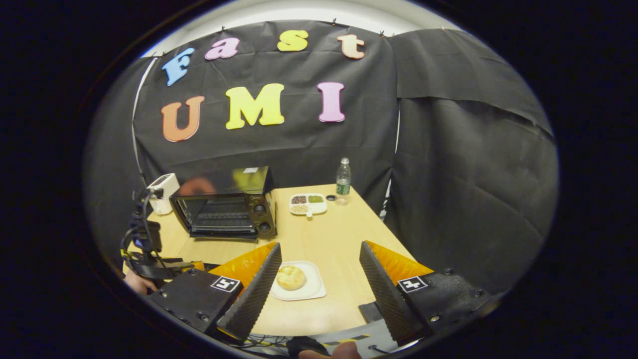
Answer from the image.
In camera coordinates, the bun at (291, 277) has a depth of 31.6 cm.
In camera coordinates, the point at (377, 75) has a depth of 85.2 cm.
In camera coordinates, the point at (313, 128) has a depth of 92.3 cm.
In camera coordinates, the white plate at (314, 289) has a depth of 31.1 cm.
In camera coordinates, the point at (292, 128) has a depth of 90.2 cm.
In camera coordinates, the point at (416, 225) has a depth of 83.3 cm.
